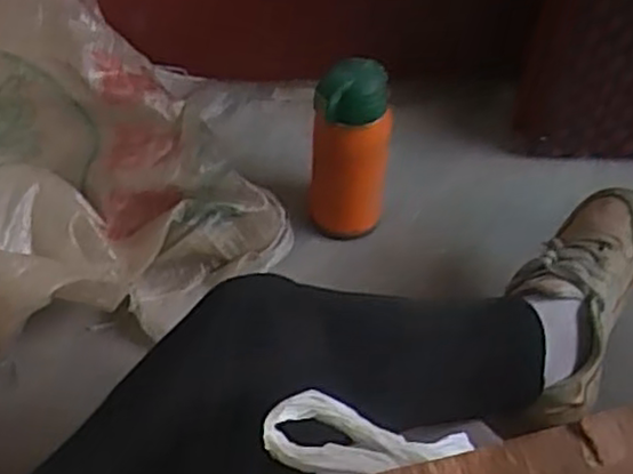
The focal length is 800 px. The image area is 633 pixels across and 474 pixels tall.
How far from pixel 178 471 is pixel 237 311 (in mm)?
94

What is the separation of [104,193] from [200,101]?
0.261m

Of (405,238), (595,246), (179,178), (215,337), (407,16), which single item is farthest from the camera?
(407,16)

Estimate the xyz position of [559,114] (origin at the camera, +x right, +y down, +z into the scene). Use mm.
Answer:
(282, -142, 943)

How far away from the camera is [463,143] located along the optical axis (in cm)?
105.6

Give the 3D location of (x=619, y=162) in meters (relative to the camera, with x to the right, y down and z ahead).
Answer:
(0.368, -0.090, 0.989)

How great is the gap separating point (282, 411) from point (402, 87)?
2.688 feet

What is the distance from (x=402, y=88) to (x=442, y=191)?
0.666ft

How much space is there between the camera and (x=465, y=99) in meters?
1.105

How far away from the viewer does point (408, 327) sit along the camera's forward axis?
560 mm

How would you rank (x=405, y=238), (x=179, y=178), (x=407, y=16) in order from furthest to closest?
(x=407, y=16)
(x=405, y=238)
(x=179, y=178)

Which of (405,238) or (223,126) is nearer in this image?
(405,238)

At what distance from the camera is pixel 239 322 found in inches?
17.92

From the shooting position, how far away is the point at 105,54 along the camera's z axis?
88.5 cm

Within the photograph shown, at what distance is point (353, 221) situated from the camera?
2.882 feet

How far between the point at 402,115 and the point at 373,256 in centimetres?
25.7

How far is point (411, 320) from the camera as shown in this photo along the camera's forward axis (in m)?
0.570

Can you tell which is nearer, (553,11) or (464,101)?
(553,11)

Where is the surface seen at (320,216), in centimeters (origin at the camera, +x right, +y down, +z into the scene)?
(0.4, -2.3, 88.4)

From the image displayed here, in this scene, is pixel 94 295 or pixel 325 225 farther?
pixel 325 225

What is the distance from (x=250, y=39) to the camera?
1.122 meters

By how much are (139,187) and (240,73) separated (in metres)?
0.406

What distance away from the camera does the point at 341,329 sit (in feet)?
1.617
